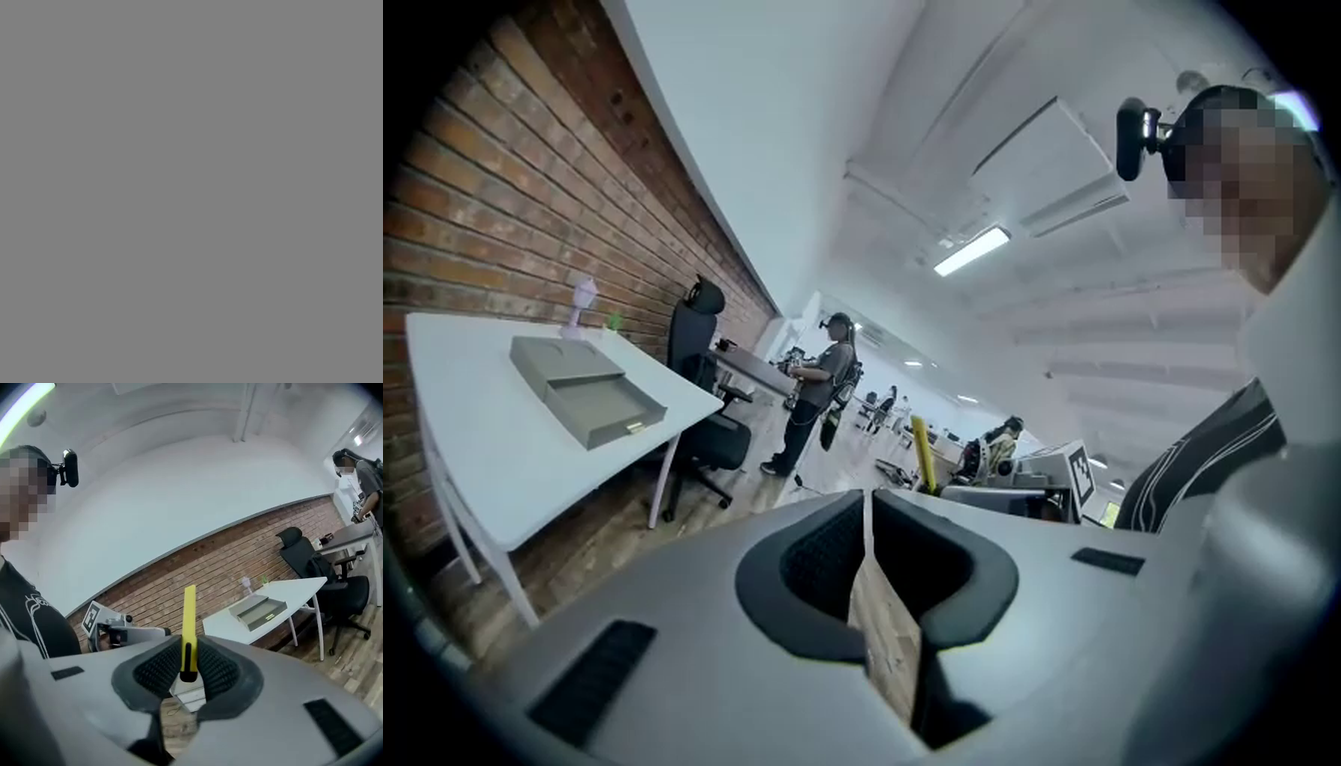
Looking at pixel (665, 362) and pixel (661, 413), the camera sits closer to pixel (661, 413).
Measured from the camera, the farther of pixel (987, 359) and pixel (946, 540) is pixel (987, 359).
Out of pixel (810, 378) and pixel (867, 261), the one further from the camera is pixel (867, 261).
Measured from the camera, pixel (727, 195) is 70.7 centimeters away.
